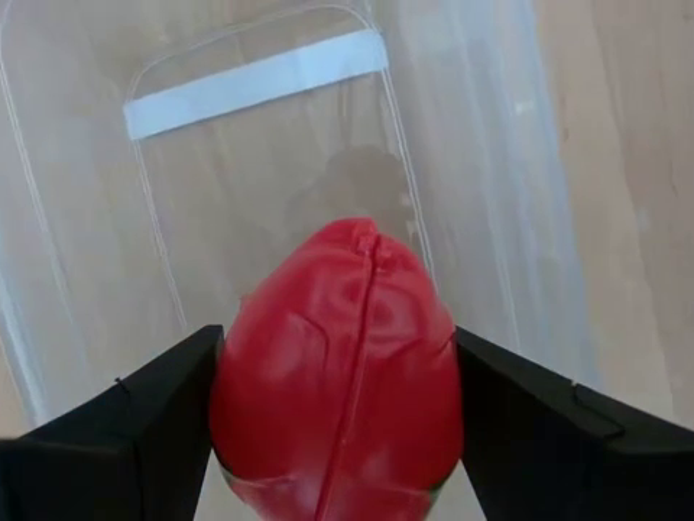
Could you estimate how far the glossy red fruit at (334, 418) is from the fingertips of the gripper? Give it in centimeters.
Right now, the glossy red fruit is 3.8 cm from the gripper tips.

